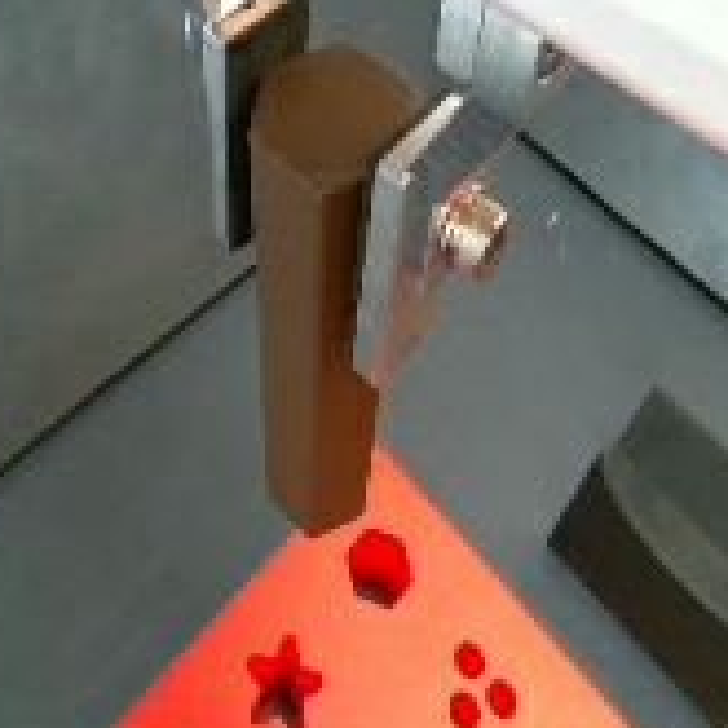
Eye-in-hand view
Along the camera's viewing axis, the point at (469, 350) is 512mm out.
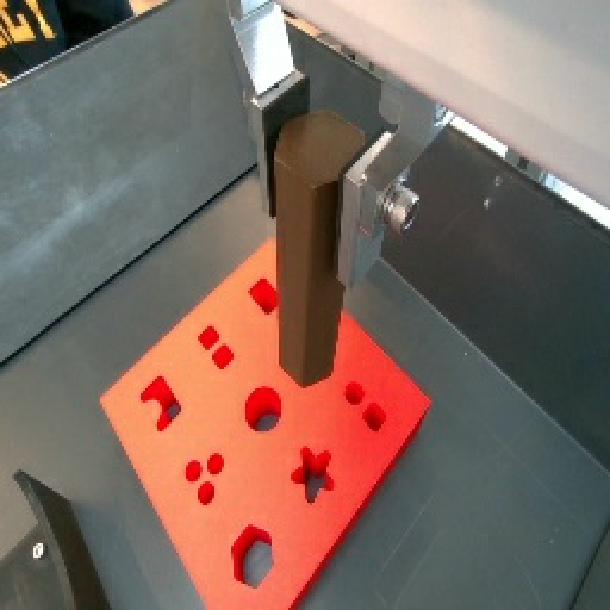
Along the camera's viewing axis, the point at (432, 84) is 72mm out.
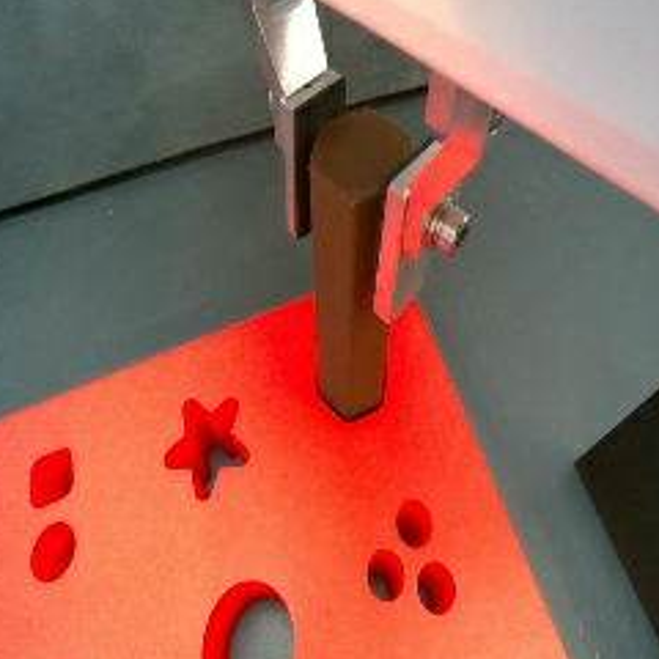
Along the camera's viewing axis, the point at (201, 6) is 312mm out.
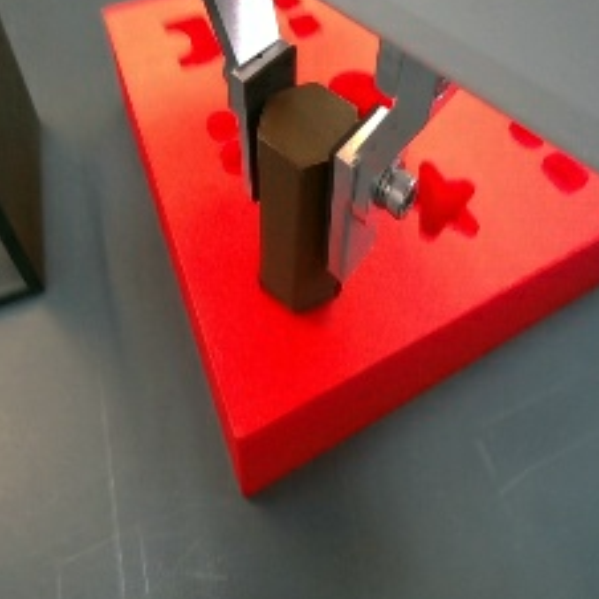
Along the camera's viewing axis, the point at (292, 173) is 118mm out.
